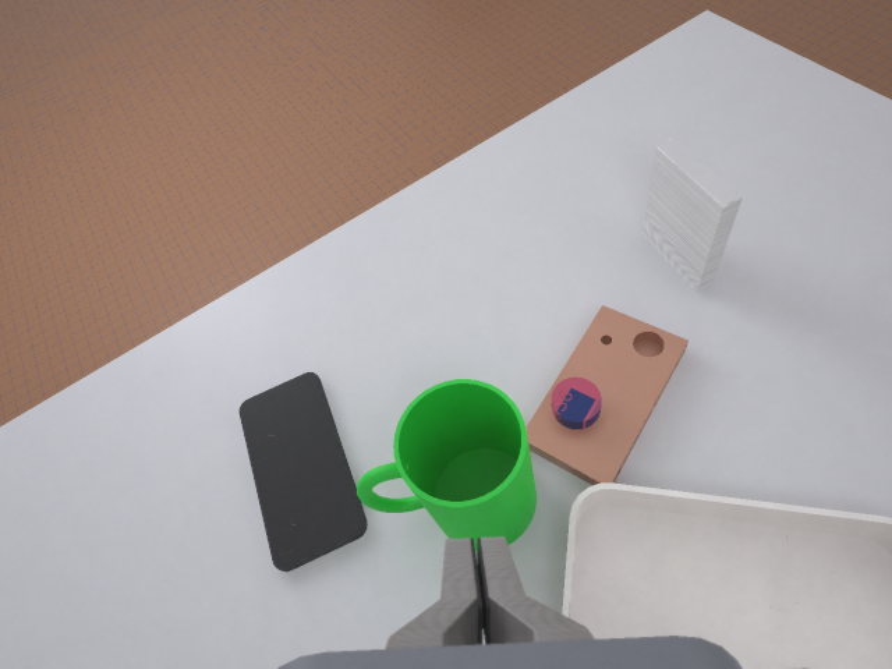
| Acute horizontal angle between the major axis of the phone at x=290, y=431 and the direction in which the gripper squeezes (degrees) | 70° |
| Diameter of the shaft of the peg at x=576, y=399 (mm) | 36 mm |
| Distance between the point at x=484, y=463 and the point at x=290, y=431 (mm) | 163 mm |
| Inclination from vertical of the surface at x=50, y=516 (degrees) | 90° |
